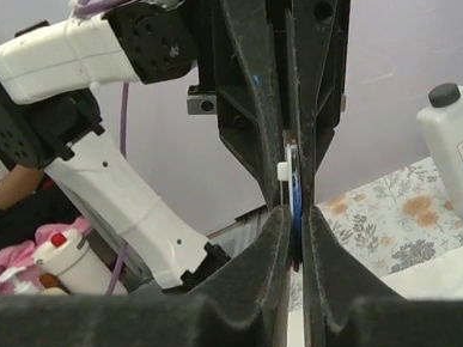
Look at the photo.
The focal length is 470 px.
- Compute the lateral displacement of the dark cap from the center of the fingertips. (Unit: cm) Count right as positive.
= 16.4
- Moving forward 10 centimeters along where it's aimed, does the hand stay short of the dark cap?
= Yes
